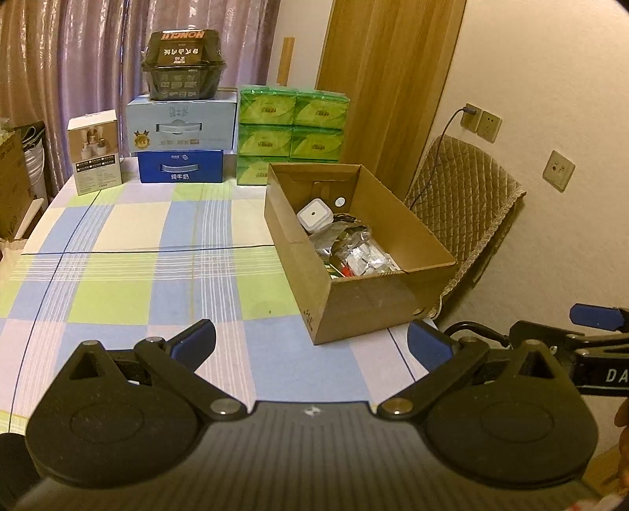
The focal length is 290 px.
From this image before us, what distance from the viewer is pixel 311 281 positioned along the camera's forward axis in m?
0.384

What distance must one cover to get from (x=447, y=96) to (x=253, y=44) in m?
1.035

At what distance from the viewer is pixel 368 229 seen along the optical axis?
519 mm

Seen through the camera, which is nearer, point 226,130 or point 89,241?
point 89,241

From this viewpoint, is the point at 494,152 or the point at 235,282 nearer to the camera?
the point at 235,282

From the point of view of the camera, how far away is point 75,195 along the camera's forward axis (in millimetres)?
567

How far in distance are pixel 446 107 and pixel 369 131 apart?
332mm

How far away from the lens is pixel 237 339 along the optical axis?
390 millimetres

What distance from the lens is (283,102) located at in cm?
61.7

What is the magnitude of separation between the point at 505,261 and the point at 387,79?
71.3 cm

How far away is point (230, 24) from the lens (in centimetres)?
116.7

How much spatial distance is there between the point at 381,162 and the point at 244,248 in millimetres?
738

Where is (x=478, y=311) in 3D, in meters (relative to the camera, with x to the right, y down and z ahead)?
(0.583, 0.214, 0.892)

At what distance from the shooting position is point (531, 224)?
0.681 metres

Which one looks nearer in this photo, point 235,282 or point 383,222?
point 235,282

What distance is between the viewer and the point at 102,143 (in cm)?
54.0

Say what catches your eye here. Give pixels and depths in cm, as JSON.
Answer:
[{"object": "dark food tub", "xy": [184, 65], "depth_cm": 50.8}, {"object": "open cardboard box", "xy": [366, 303], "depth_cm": 37.3}, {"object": "quilted chair", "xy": [464, 204], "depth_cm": 84.7}, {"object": "small white carton", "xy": [94, 151], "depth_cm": 53.7}, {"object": "checked cloth", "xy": [138, 275], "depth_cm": 44.1}]

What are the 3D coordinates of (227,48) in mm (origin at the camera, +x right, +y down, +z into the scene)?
(-451, -1084, 1253)
